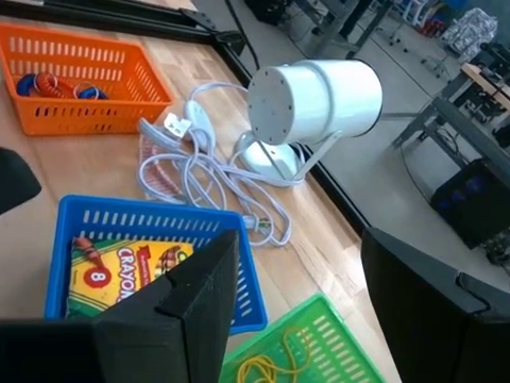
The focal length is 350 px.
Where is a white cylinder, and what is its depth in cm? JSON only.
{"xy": [316, 97], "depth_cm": 38.7}
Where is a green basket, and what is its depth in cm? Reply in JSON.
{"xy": [339, 361], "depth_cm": 31.8}
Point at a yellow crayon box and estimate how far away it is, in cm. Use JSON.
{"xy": [115, 265], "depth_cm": 26.4}
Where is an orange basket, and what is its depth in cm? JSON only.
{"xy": [105, 63], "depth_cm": 41.9}
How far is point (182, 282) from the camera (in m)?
0.070
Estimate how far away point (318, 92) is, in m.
0.390
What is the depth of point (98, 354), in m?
0.036
